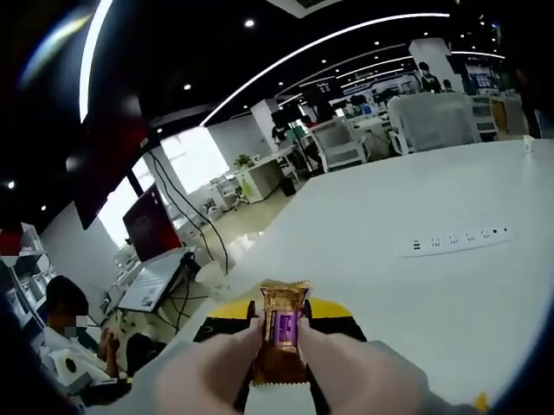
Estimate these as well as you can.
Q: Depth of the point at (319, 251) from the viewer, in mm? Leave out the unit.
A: 427
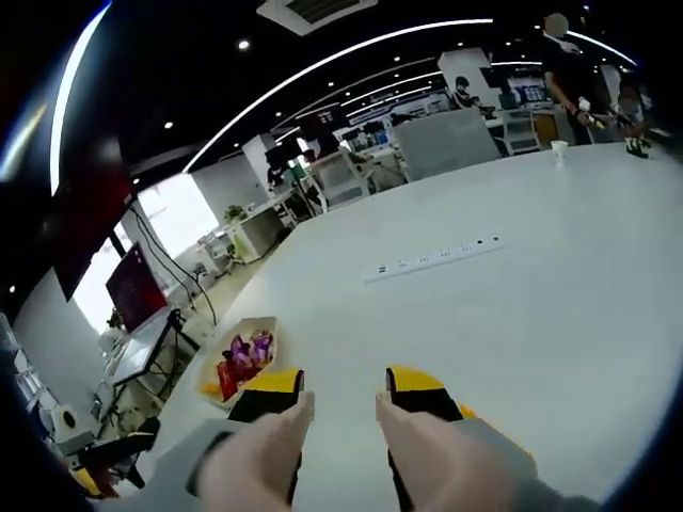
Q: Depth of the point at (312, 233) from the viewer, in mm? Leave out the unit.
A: 876
